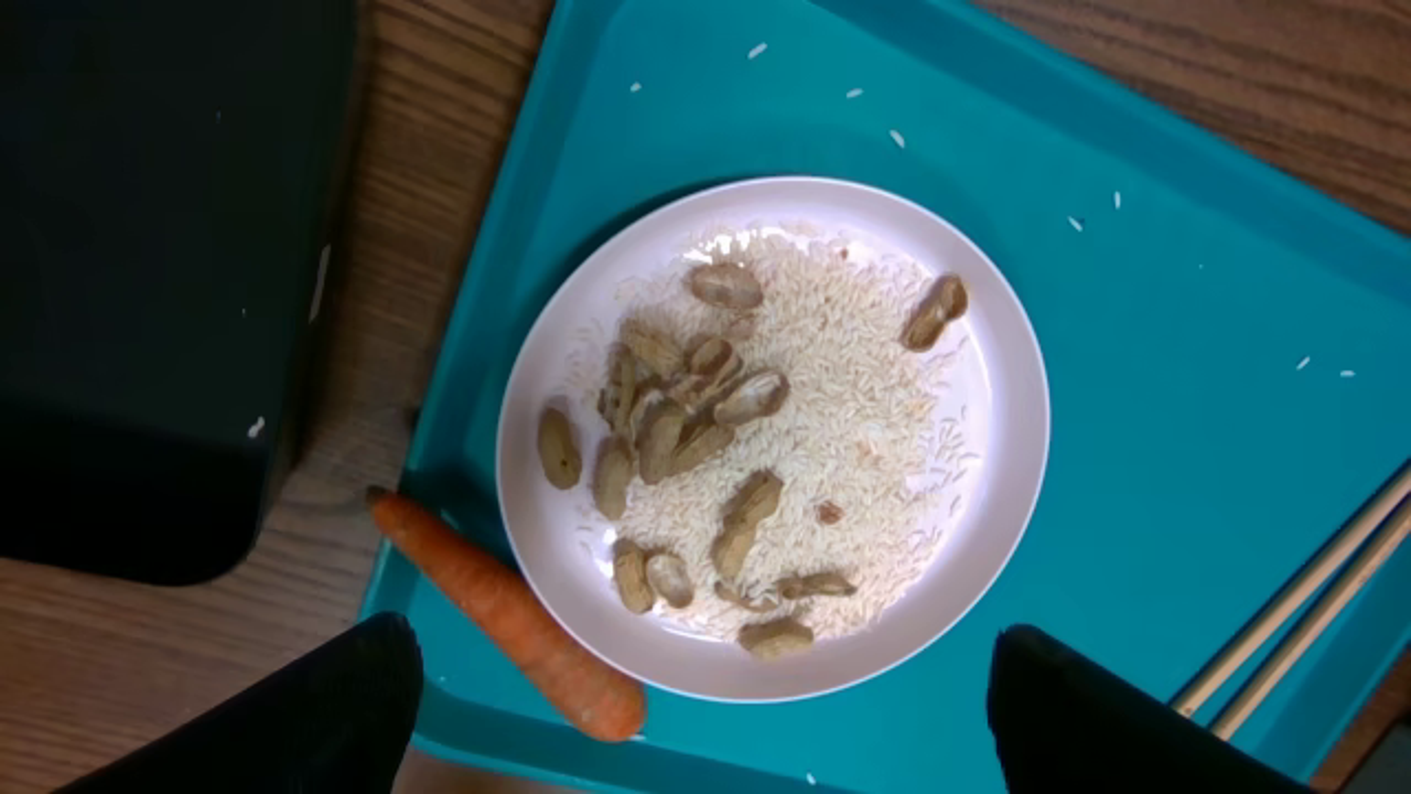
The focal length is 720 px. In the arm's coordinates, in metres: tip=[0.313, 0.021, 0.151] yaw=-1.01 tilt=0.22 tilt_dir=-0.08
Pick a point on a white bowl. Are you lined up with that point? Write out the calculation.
White bowl: at (697, 669)
Going straight down, the gripper lands at: (645, 383)
Error right in the picture ~ 0.018 m
Error up in the picture ~ -0.109 m
Picture right, in the arm's axes = (cos(yaw), sin(yaw)) = (cos(-1.01), sin(-1.01)) = (0.532, -0.847)
Picture up, in the arm's axes = (-sin(yaw), cos(yaw)) = (0.847, 0.532)
Move = error right * picture right + error up * picture up = 0.018 * (0.532, -0.847) + (-0.109) * (0.847, 0.532) = (-0.083, -0.073) m
New position = tip + move = (0.313, 0.021) + (-0.083, -0.073) = (0.230, -0.052) m
Distance to move = sqrt((-0.083)**2 + (-0.073)**2) = 0.111 m
Lined up (within 0.02 m)? 0.111 >= 0.02, so no
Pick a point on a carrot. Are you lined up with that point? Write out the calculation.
Carrot: at (596, 695)
Going straight down, the gripper lands at: (645, 383)
Error right in the picture ~ -0.019 m
Error up in the picture ~ -0.107 m
Picture right, in the arm's axes = (cos(yaw), sin(yaw)) = (cos(-1.01), sin(-1.01)) = (0.532, -0.847)
Picture up, in the arm's axes = (-sin(yaw), cos(yaw)) = (0.847, 0.532)
Move = error right * picture right + error up * picture up = -0.019 * (0.532, -0.847) + (-0.107) * (0.847, 0.532) = (-0.101, -0.041) m
New position = tip + move = (0.313, 0.021) + (-0.101, -0.041) = (0.212, -0.020) m
Distance to move = sqrt((-0.101)**2 + (-0.041)**2) = 0.109 m
Lined up (within 0.02 m)? 0.109 >= 0.02, so no
